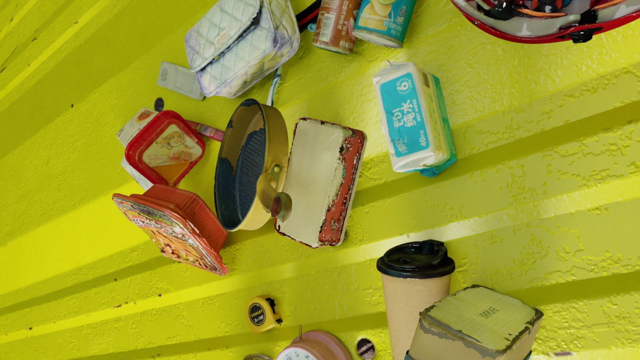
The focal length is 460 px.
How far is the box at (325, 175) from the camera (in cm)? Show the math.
Edge pixels: (333, 123), (305, 245)
True span ≈ 17.1 cm
Span in the image = √((333 − 305)² + (245 − 123)²) = 125 px
Distance from the camera = focal length × true span ÷ span in the image = 460 × 17.1 ÷ 125 = 62.9 cm
